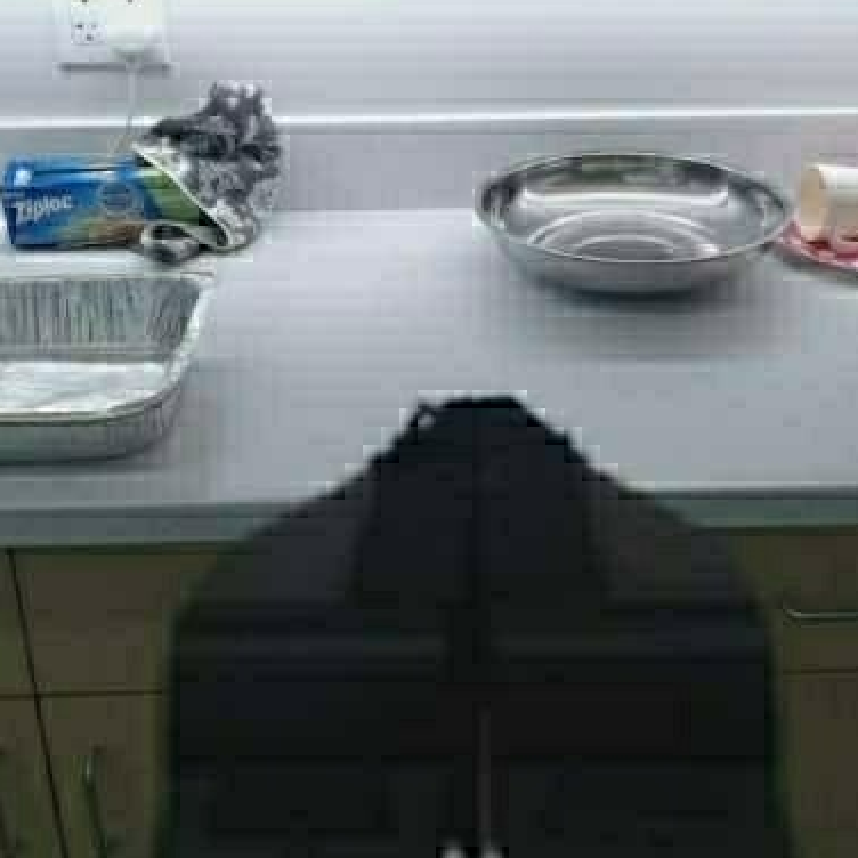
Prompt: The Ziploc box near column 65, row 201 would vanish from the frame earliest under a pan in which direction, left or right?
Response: right

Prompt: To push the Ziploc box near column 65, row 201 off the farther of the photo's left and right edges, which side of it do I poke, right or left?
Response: left

